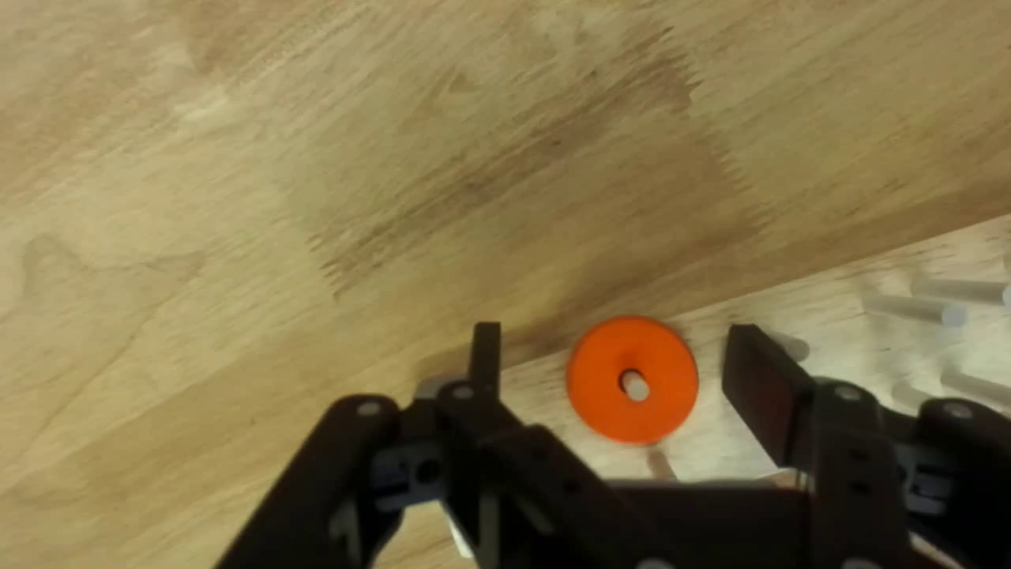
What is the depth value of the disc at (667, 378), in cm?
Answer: The disc at (667, 378) sits about 17.9 cm away.
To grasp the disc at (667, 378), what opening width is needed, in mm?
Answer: Close to 40 mm.
